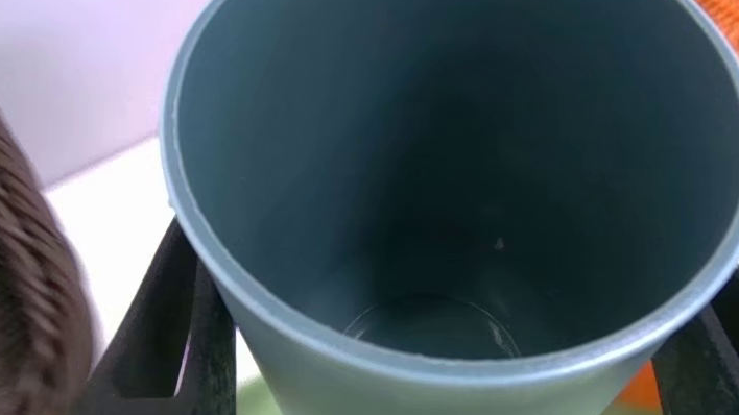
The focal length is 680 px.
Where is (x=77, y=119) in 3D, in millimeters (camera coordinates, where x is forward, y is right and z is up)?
(341, -147, 44)

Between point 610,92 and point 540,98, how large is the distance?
0.015 metres

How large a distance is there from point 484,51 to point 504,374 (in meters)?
0.073

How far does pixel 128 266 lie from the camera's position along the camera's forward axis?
321mm

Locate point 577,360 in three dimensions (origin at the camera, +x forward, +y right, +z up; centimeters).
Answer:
(6.5, 2.0, -1.5)

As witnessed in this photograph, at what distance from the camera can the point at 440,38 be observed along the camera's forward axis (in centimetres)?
12.0

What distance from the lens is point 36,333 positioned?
0.604 ft

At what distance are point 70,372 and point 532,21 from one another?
0.474 feet

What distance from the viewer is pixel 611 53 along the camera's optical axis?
4.19 inches

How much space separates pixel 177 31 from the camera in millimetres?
340

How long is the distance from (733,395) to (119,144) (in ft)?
1.113

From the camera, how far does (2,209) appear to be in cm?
21.0

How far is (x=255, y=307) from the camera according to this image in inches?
2.78

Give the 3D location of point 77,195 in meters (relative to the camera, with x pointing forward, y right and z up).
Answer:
(0.353, -0.152, 0.006)

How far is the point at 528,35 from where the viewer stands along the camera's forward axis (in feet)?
0.378

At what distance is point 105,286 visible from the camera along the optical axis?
1.034ft
